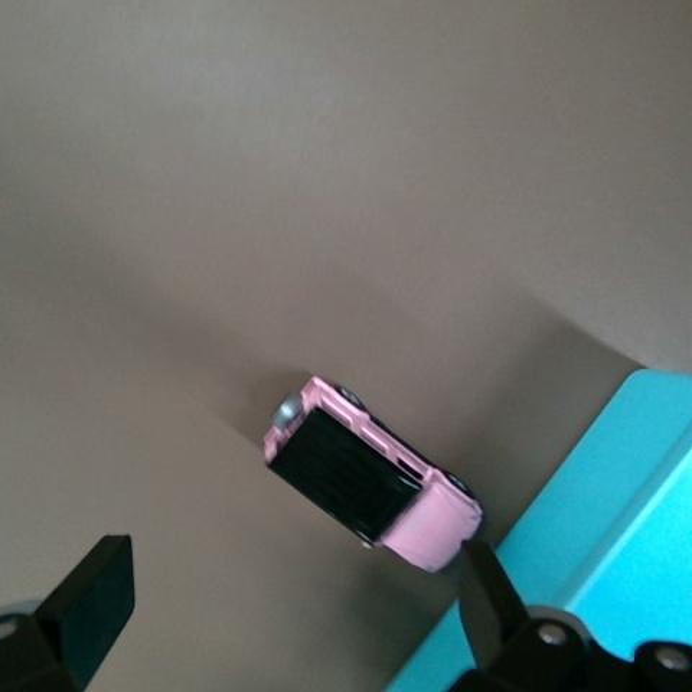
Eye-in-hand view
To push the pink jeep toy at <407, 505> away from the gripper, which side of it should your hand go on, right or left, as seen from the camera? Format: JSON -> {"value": "left"}
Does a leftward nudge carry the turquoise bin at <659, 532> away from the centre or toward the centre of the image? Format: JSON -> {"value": "toward the centre"}
